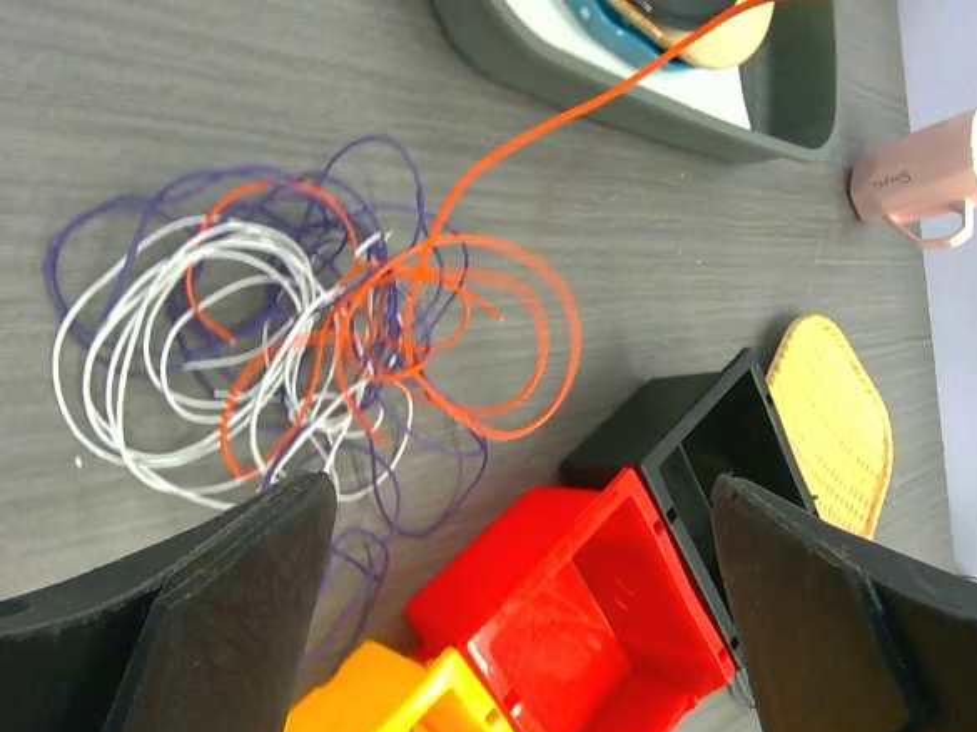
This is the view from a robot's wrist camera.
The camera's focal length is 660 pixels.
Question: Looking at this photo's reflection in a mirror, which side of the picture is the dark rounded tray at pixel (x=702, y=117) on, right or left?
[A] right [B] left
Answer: B

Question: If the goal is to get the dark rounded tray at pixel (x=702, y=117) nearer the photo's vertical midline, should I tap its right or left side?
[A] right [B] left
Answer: A

